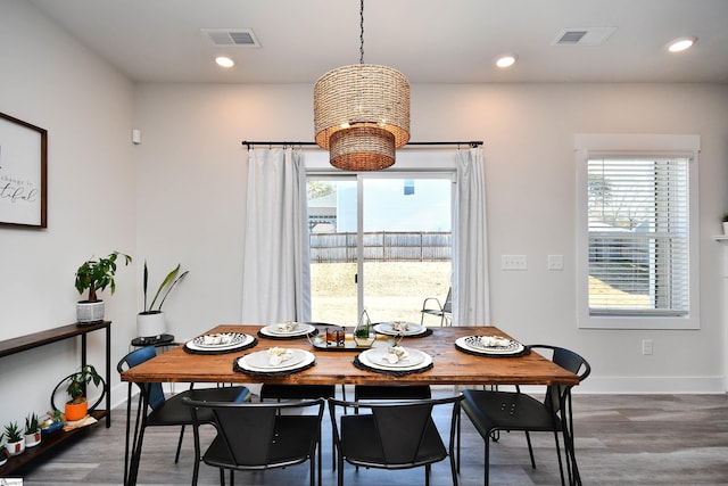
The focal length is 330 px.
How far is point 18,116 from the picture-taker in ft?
6.63

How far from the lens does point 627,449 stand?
2145 mm

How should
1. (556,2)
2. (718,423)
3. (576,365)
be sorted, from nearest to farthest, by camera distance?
(576,365) → (556,2) → (718,423)

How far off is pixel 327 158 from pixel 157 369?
2.11 meters

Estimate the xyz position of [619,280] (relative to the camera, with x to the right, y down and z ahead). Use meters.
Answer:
(2.33, 0.34, 3.02)

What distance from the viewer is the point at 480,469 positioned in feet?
6.35

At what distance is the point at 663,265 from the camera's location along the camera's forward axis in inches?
119

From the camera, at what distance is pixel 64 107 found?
231 cm

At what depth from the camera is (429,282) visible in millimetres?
3145

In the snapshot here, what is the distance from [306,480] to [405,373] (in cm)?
104

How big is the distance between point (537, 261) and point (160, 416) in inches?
119

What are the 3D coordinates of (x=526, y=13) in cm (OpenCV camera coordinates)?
(105, -149, 214)

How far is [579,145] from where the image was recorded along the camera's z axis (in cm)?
300

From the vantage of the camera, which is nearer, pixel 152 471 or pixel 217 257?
pixel 152 471

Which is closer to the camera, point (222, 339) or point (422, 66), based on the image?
point (222, 339)

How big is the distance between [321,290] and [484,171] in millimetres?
1853

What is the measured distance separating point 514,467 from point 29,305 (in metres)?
3.12

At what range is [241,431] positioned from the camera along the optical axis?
1.30 m

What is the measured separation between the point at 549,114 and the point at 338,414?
3.19m

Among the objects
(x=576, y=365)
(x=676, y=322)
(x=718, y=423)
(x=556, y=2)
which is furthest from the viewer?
(x=676, y=322)

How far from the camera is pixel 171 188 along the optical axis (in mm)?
3023

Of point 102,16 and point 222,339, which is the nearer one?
point 222,339

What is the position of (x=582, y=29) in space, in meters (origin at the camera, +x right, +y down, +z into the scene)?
(1.51, -1.48, 2.29)
